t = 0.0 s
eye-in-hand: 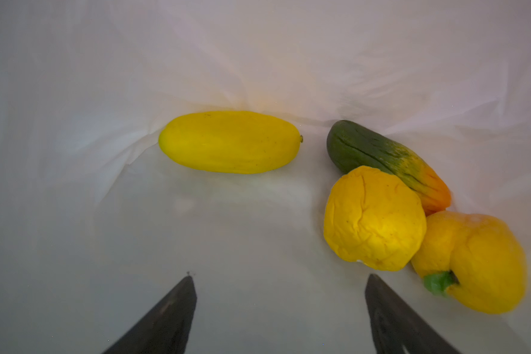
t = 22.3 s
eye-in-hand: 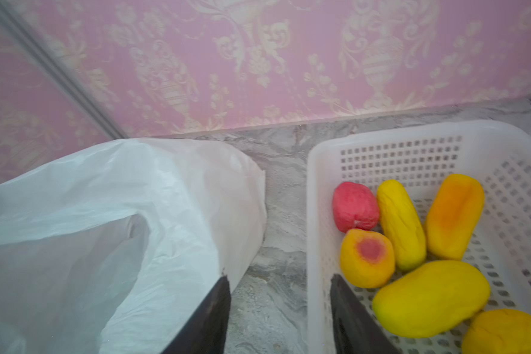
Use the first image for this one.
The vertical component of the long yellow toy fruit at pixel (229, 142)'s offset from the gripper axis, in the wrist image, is 3.0 cm up.
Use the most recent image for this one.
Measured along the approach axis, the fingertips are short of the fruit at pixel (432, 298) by 6.4 cm.
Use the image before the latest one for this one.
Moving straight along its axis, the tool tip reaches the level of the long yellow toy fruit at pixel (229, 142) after 10.4 cm.
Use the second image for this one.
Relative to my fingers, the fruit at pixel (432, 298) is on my right.
